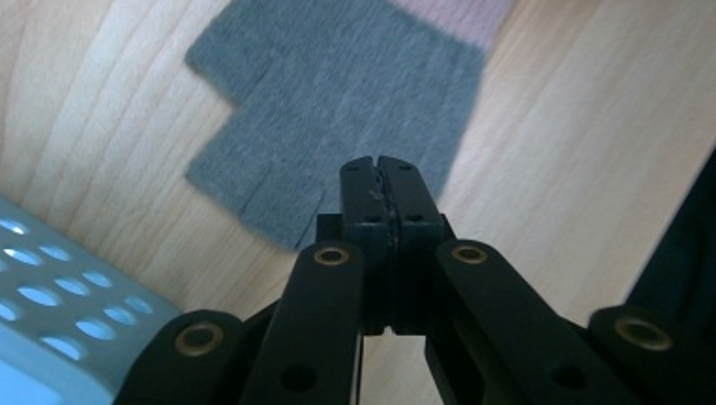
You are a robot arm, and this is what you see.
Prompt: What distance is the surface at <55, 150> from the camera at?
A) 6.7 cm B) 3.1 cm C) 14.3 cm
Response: C

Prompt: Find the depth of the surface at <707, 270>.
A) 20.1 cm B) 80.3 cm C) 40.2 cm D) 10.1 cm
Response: A

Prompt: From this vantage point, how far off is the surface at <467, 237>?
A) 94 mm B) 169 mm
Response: B

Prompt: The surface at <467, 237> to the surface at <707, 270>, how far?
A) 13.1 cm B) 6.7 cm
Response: A

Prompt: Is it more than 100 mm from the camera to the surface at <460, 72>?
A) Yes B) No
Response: A

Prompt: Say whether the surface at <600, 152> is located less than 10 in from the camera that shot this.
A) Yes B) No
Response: A

